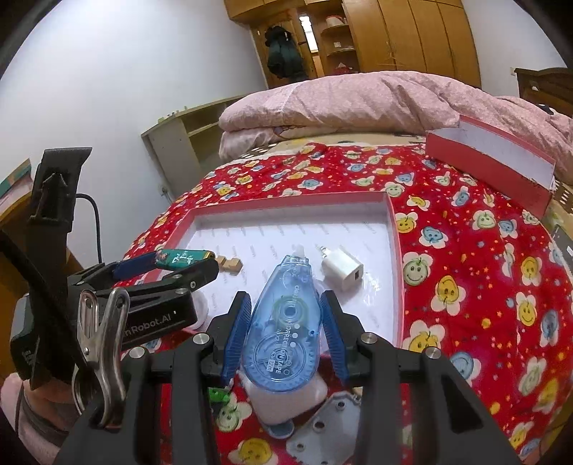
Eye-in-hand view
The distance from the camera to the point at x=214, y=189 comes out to 48 cm.
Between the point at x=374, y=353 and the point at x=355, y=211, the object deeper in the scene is the point at x=355, y=211.
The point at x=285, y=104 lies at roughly 68 cm from the camera.
